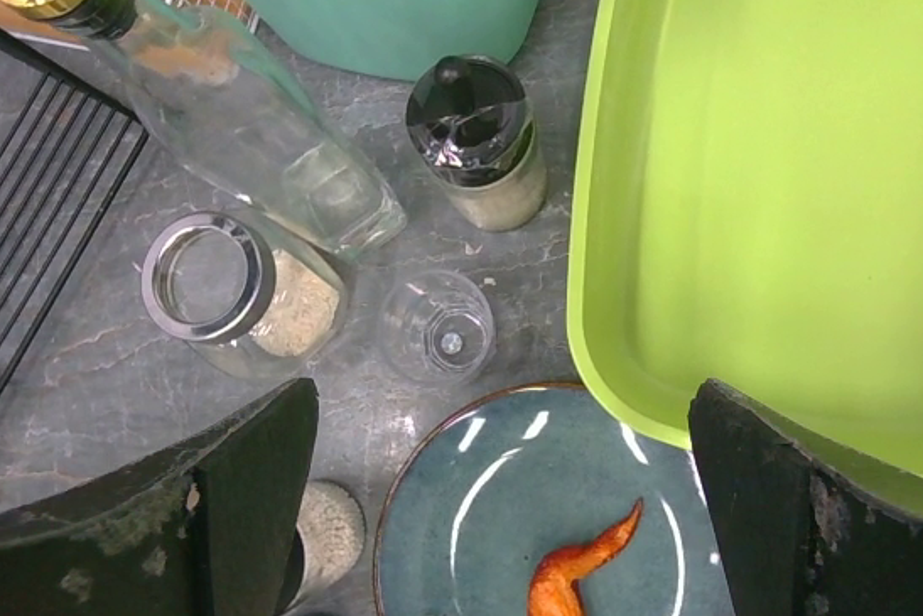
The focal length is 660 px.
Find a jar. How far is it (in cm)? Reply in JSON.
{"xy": [233, 286], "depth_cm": 33.8}
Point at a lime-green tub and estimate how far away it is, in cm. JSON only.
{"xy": [814, 198], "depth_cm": 40.2}
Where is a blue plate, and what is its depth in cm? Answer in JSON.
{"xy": [525, 475], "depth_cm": 39.4}
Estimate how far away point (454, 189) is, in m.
0.355
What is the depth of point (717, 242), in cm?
40.6
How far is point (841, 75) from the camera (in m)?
0.411
